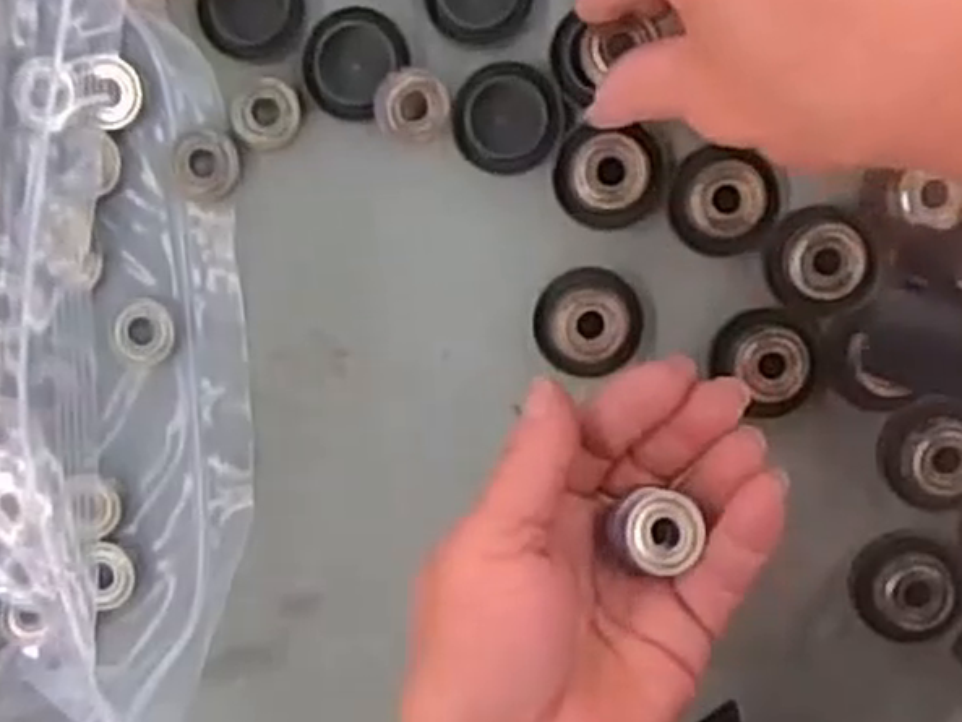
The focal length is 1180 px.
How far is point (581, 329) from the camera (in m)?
0.343
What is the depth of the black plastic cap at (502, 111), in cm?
34.4
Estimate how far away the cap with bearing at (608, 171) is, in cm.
34.2
